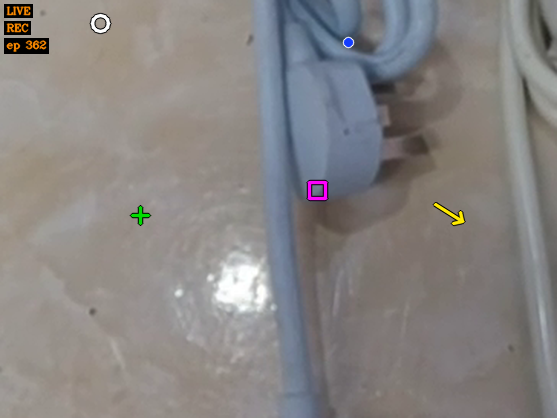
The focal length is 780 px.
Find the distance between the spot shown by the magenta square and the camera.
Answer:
approx. 19.7 cm
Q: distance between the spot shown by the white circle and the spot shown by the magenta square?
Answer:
approx. 10.2 cm
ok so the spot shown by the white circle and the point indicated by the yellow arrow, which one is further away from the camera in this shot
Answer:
the spot shown by the white circle
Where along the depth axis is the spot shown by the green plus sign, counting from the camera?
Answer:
approx. 22.7 cm
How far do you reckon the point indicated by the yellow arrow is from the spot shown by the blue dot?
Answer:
approx. 6.1 cm
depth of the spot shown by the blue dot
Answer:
approx. 22.2 cm
